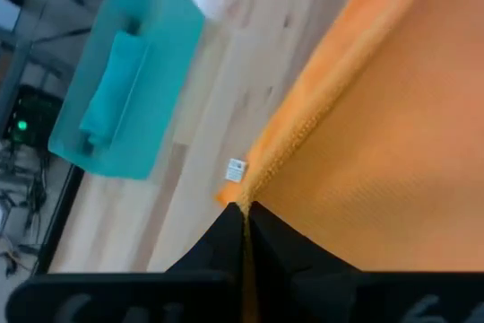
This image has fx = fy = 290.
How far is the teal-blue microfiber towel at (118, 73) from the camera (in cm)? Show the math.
True size ≈ 17.2 cm
Opposite edges: (91, 144), (134, 35)
Size in pixels = sqrt((134 - 91)^2 + (144 - 35)^2) = 117 px
Depth = focal length * true size / size in pixels = 290 * 17.2 / 117 = 42.6 cm
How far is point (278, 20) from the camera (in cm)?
29.8
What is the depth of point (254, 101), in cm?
29.0
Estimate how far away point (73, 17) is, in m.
2.502
